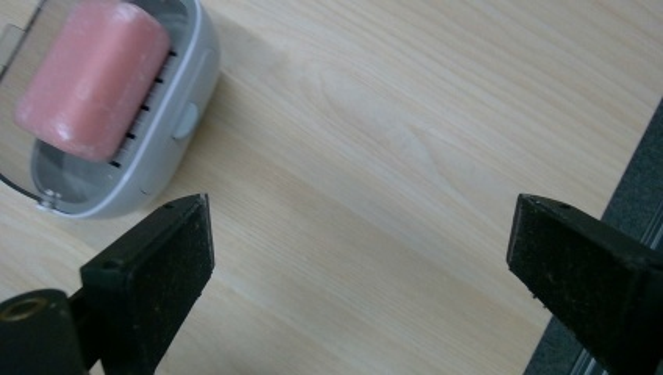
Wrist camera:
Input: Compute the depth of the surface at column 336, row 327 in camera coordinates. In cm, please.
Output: The surface at column 336, row 327 sits about 21.2 cm away.
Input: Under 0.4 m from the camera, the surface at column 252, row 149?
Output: Yep
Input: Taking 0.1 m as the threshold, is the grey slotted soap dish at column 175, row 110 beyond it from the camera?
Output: Yep
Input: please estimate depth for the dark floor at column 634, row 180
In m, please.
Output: About 0.887 m from the camera.
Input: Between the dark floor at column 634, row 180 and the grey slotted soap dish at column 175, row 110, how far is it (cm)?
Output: I get 113.0 cm.
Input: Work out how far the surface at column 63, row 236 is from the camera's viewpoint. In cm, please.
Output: Approximately 20.8 cm.
